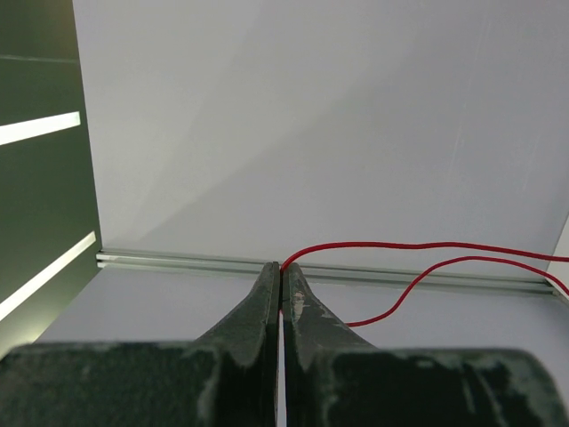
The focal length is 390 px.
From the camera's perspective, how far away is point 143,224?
2.620ft

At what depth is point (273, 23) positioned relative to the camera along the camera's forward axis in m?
0.642

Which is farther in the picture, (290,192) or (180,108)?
(290,192)

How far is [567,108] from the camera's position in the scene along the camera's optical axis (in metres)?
0.669

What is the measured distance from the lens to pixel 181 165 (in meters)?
0.746

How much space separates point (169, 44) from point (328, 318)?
68.5 cm

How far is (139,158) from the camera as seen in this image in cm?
74.4

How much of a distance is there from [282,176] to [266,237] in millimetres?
137

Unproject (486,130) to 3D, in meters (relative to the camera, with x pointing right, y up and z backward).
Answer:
(0.369, 0.152, -0.693)

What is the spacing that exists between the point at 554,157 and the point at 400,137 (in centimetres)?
29.1

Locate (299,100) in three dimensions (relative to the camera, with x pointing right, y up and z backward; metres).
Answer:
(0.027, 0.202, -0.689)

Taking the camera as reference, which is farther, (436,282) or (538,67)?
(436,282)

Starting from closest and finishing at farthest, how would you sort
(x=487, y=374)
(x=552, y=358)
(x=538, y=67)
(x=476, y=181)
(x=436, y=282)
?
1. (x=487, y=374)
2. (x=552, y=358)
3. (x=538, y=67)
4. (x=476, y=181)
5. (x=436, y=282)

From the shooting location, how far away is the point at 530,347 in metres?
0.642

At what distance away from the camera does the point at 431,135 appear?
0.702m

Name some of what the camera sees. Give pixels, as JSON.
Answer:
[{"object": "red cable", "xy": [456, 244]}]

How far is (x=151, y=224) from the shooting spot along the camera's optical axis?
0.798 meters

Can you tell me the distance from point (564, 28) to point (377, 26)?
30.7 cm
